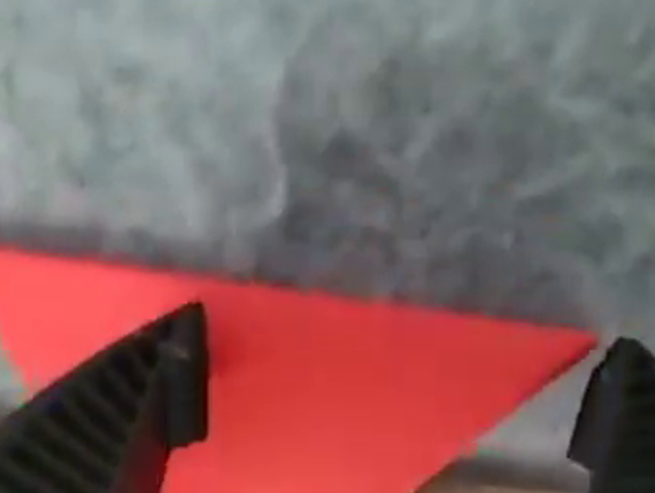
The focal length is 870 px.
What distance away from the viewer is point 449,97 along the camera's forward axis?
114mm

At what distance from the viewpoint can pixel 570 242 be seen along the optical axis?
11.9 centimetres

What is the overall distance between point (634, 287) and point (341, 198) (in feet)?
0.14

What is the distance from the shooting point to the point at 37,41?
0.11m

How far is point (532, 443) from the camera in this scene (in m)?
0.13

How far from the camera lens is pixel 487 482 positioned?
5.09 inches

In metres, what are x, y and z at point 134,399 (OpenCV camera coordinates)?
(-0.023, 0.018, 0.105)

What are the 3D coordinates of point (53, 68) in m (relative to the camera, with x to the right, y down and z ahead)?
(-0.037, -0.024, 0.115)

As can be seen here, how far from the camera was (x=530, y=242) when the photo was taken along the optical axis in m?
0.12

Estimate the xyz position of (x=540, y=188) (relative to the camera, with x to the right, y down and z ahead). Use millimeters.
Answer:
(28, -8, 117)

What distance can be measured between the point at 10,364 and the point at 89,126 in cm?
3.8

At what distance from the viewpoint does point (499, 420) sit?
0.387 ft

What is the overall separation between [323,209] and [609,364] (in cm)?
4.1

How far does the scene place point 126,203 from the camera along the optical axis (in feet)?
0.39

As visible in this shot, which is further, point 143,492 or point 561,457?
point 561,457

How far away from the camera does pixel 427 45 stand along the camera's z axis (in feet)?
0.37

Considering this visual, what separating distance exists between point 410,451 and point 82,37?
0.07 meters

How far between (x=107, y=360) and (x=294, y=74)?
44 mm

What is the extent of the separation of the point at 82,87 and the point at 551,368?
0.238 ft
